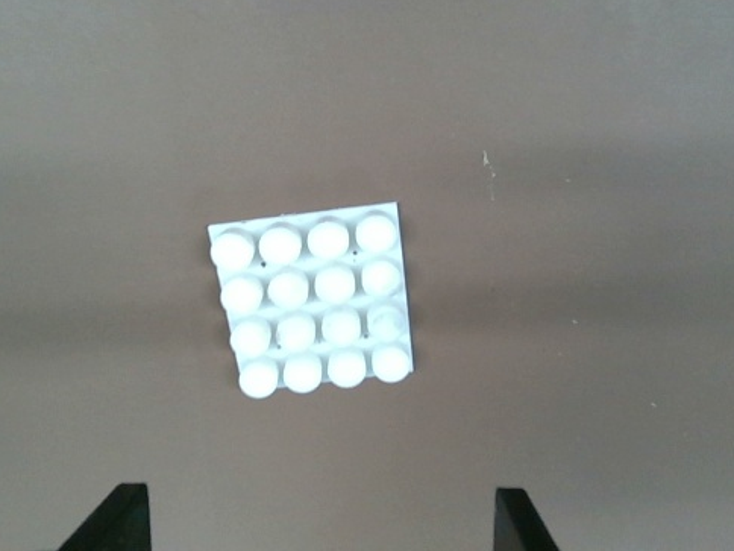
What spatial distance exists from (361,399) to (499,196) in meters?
0.18

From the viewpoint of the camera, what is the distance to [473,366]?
1.432 feet

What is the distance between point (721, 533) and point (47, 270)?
57.7 centimetres

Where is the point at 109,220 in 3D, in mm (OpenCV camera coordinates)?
(-172, -36, 391)

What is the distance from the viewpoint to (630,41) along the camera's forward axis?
1.202 ft

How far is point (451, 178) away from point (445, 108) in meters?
0.04

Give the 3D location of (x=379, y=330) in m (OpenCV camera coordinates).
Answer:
(0.009, 0.038, 0.403)

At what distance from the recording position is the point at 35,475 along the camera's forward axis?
453 mm

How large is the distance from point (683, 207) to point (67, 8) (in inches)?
16.32

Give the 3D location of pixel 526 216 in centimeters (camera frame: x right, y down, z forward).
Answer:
(10.9, -4.0, 40.1)

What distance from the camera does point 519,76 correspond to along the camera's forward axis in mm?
371

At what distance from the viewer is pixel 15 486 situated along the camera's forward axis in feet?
1.49

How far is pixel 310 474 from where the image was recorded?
462 mm

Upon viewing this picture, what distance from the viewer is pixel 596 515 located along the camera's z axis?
48.4 cm

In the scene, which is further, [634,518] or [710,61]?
[634,518]

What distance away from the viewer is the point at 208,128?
37.5 cm

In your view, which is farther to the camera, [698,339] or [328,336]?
[698,339]

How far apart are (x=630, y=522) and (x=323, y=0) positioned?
0.47 meters

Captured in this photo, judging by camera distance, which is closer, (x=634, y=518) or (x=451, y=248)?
(x=451, y=248)

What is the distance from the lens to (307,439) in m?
0.45

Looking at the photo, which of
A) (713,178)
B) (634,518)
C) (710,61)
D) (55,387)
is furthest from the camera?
(634,518)

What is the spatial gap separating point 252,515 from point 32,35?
376mm

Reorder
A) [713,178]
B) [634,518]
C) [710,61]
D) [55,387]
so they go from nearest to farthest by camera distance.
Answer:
[710,61], [713,178], [55,387], [634,518]
